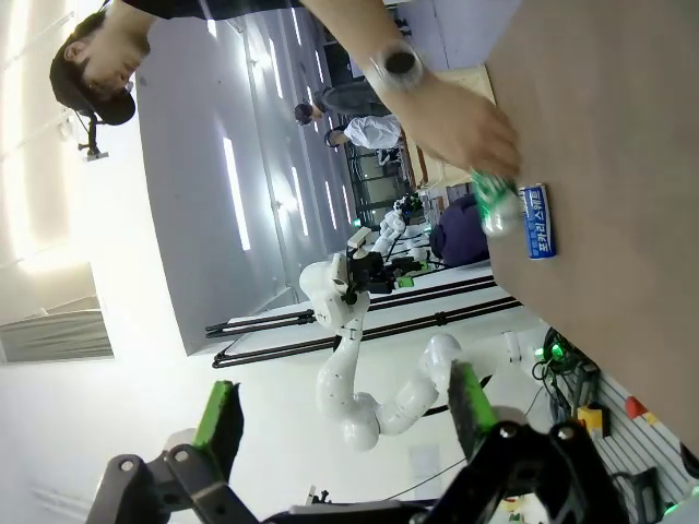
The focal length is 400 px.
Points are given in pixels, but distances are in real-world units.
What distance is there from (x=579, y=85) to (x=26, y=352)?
4.601 metres

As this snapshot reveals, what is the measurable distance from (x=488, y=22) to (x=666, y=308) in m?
2.434

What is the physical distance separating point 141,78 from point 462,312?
2.606 meters

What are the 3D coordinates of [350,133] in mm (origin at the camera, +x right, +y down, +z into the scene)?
(9, -1149, 3200)

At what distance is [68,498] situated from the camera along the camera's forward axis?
2.457m

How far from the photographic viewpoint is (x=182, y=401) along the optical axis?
7.641 feet

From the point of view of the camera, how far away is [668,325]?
33.0 cm

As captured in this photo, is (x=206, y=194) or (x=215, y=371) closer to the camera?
(x=215, y=371)

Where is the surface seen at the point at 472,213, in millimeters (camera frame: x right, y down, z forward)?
(700, -313, 2132)

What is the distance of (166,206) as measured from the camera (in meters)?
2.470

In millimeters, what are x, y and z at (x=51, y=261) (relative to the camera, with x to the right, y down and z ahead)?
(-3223, -78, 3375)

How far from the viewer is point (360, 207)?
21.879 ft

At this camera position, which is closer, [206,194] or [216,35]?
[206,194]

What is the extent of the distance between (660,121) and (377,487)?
7.190 ft

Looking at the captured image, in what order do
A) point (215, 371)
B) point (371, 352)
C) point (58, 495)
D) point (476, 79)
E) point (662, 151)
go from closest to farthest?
point (662, 151)
point (476, 79)
point (371, 352)
point (215, 371)
point (58, 495)

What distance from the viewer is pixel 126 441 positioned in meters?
2.378

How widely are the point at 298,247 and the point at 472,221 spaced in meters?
2.932

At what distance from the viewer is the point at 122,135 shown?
224.1 centimetres

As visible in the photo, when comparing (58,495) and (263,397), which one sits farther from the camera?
(58,495)

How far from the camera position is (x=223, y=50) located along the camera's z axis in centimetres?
357.6

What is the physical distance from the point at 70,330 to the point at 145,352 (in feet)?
4.079

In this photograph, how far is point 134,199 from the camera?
2293mm

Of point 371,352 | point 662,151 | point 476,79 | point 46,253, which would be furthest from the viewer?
point 46,253
